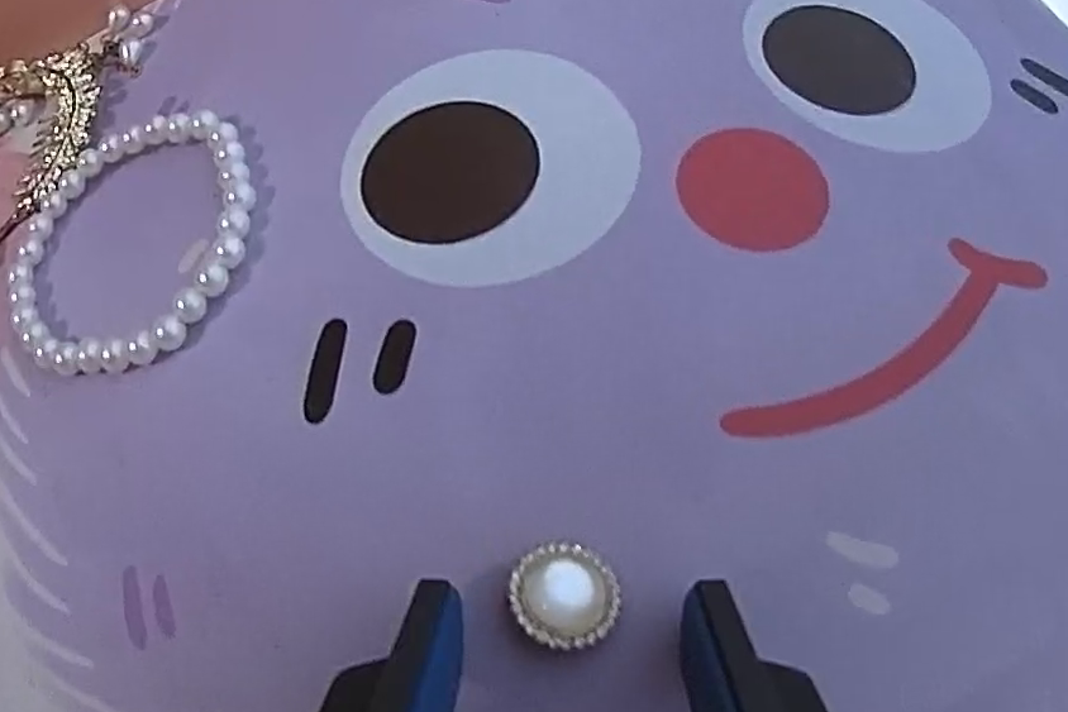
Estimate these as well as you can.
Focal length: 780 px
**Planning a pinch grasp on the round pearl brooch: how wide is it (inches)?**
Around 0.8 inches.

